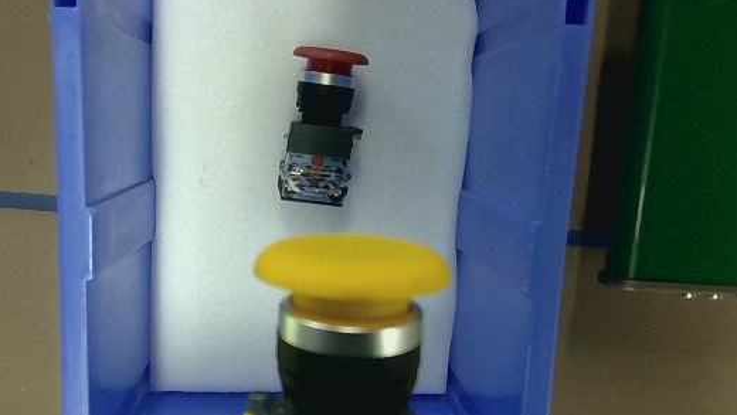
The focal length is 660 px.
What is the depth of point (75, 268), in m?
0.272
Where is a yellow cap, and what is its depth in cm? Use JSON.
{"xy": [345, 278], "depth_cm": 14.0}
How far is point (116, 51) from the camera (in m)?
0.299
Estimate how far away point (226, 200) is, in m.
0.366
